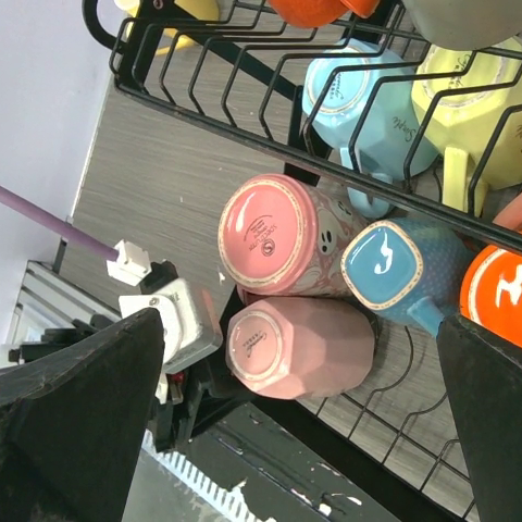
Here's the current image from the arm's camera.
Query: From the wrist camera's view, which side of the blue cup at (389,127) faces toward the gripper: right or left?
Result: left
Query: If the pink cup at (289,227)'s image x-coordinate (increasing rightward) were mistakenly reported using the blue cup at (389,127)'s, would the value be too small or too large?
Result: too large
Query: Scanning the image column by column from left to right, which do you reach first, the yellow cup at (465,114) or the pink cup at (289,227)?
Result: the pink cup
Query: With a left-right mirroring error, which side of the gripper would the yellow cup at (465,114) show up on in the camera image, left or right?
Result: left
